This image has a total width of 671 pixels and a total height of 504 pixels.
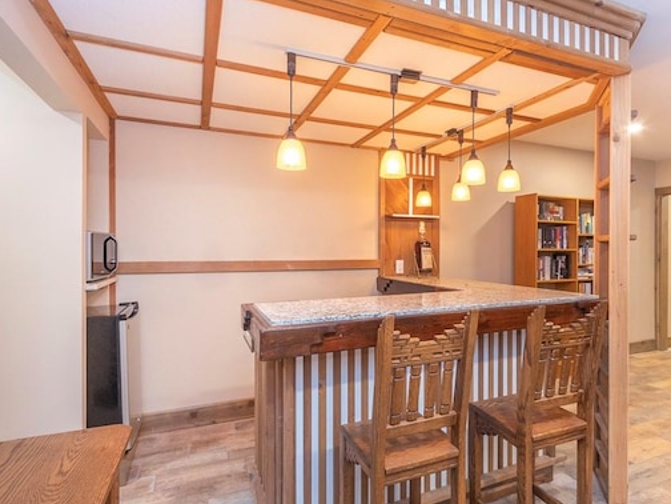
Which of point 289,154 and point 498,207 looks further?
point 498,207

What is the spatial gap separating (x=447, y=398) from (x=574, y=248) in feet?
12.1

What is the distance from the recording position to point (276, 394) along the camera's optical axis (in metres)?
1.91

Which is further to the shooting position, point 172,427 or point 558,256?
point 558,256

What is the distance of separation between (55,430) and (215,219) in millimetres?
1812

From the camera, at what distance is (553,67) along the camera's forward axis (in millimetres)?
2097

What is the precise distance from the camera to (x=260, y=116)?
311 centimetres

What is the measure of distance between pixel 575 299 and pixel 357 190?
2.31 m

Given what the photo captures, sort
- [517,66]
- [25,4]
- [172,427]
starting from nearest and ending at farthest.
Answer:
1. [25,4]
2. [517,66]
3. [172,427]

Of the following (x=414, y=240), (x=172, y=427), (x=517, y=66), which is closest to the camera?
(x=517, y=66)

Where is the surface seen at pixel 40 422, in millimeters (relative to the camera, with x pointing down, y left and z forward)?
(953, 1645, 2380)

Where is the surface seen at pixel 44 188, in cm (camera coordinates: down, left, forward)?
(-36, 165, 242)

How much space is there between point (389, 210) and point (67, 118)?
2.67 metres

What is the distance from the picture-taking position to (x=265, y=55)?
83.7 inches

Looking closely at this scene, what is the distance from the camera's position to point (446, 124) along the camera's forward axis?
10.5 ft

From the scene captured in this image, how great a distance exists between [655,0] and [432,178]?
248 cm

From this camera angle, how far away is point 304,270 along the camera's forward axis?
12.5ft

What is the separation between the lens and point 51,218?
2.42 m

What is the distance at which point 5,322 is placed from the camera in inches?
91.6

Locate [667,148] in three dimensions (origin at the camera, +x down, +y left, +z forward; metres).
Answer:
(-1.24, -4.00, 4.52)

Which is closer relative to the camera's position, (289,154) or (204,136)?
(289,154)

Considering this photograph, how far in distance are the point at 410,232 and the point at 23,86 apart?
3195mm

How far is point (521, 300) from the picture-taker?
210 cm
